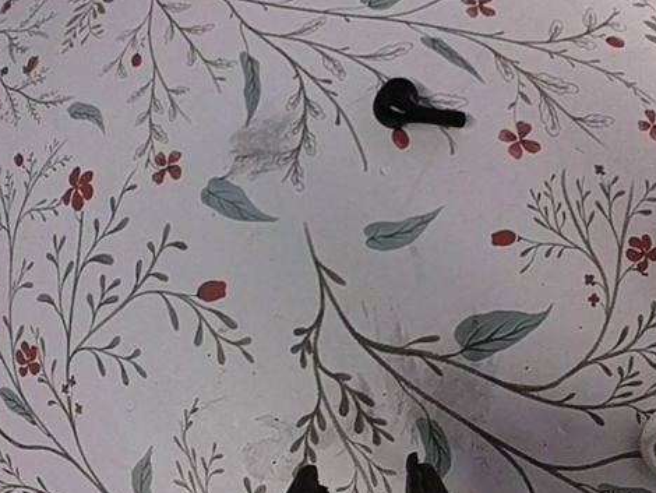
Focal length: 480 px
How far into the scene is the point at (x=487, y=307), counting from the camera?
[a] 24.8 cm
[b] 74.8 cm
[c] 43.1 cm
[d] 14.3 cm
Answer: d
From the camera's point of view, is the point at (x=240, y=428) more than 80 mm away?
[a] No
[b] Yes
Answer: b
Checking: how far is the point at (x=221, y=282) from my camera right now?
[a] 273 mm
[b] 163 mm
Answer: b
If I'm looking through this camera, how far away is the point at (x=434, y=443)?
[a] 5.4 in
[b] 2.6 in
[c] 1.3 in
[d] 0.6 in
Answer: a
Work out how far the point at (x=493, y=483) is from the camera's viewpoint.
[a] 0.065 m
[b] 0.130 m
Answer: b
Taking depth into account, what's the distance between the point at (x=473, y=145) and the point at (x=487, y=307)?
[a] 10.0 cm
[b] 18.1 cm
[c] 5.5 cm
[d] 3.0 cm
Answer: c
